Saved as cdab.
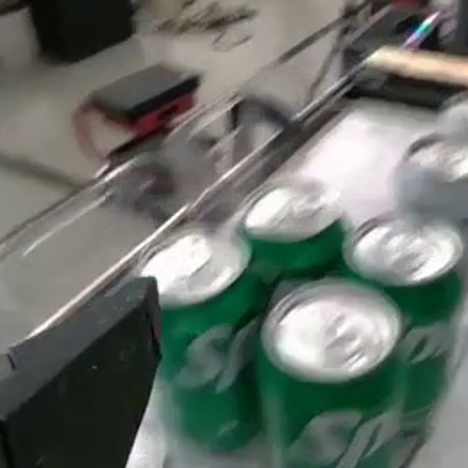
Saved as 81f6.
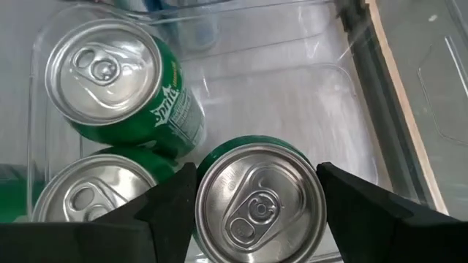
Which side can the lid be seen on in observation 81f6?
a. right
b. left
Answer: b
